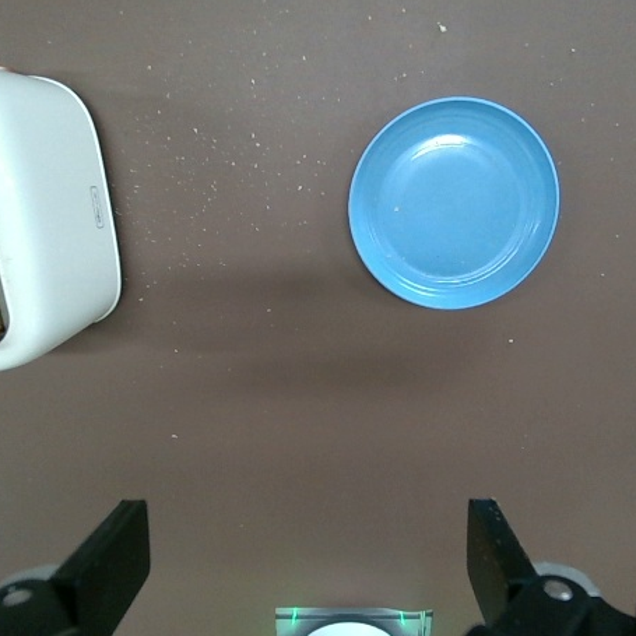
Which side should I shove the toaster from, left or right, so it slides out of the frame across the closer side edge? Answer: right
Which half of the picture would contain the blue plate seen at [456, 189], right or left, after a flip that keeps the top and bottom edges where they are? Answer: left
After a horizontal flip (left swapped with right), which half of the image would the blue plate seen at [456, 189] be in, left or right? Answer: left
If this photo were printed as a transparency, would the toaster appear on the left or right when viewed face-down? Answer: right
